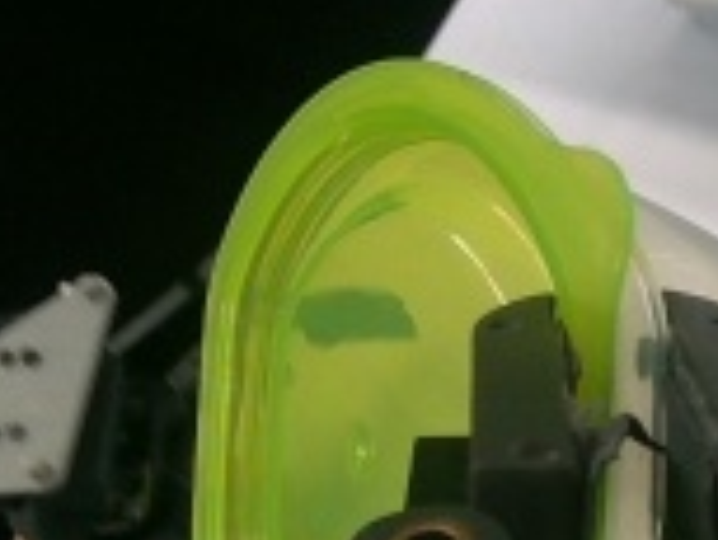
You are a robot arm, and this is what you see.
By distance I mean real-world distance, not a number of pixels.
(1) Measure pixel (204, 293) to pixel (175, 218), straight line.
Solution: 0.93 m
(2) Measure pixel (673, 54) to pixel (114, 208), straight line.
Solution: 0.97 m
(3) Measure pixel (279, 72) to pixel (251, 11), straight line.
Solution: 0.07 m
